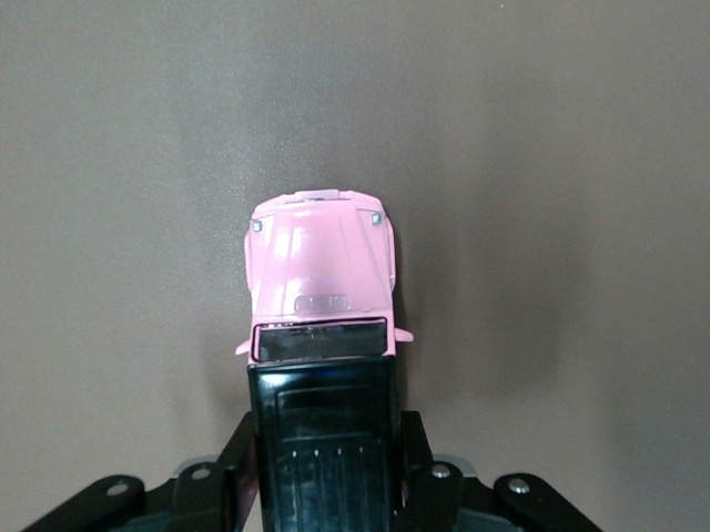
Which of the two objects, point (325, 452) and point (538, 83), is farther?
point (538, 83)

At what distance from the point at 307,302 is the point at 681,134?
0.16 metres

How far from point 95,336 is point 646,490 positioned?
235 millimetres

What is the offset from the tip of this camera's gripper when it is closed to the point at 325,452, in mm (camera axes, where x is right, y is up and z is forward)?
(1, 10, -42)

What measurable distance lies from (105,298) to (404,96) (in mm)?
139

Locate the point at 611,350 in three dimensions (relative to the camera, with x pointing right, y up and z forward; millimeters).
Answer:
(103, -33, 174)

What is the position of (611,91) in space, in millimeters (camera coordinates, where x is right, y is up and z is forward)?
(97, 69, 163)

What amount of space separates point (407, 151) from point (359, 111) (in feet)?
0.08

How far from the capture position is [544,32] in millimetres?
160

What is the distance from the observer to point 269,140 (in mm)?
162

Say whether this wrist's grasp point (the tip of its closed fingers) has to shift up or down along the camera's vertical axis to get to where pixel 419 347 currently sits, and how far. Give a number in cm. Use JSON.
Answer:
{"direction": "up", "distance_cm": 3.2}

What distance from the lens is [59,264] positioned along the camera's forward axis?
164 millimetres

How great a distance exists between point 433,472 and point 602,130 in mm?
141

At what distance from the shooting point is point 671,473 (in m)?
0.18

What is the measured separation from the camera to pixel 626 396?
0.18 metres

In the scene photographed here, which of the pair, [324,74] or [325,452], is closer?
[325,452]

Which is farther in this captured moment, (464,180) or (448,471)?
(464,180)

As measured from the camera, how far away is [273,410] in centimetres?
12.1

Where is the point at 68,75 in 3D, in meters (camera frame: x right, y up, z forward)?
(-0.107, 0.072, 0.157)

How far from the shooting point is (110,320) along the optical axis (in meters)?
0.17

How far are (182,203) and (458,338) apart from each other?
0.392 ft

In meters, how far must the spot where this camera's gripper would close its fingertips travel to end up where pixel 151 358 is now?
0.08

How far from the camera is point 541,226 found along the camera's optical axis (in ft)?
0.55

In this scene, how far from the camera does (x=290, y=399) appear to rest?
0.399 feet

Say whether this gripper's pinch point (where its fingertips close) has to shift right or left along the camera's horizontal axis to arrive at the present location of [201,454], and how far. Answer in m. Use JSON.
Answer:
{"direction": "left", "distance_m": 0.054}
